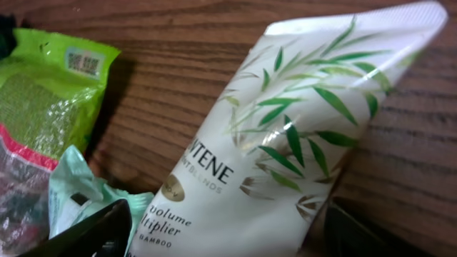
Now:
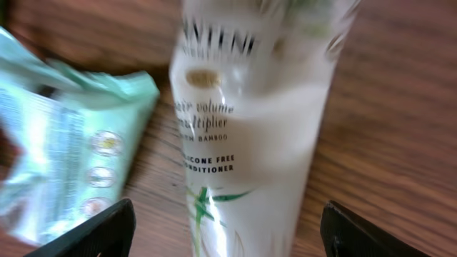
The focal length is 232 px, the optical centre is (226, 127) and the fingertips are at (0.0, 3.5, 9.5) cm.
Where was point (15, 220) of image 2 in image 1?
out of view
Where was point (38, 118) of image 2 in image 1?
[65, 219]
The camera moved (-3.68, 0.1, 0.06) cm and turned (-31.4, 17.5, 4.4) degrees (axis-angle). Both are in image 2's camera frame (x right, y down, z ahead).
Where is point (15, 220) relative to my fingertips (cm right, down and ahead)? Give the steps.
Same point in image 1: out of view, so can't triangulate
Depth ≈ 12.0 cm
Right of the camera = (x - centre x) · depth / focal length = (15 - 226) · 12.0 / 232 = -10.9 cm
Down from the camera = (y - centre y) · depth / focal length = (220 - 127) · 12.0 / 232 = 4.8 cm
Offset = (right, down, depth) - fingertips = (-10.9, 4.8, 12.0) - (0.0, 3.5, 9.5) = (-10.9, 1.3, 2.5) cm
Between the fingers? no
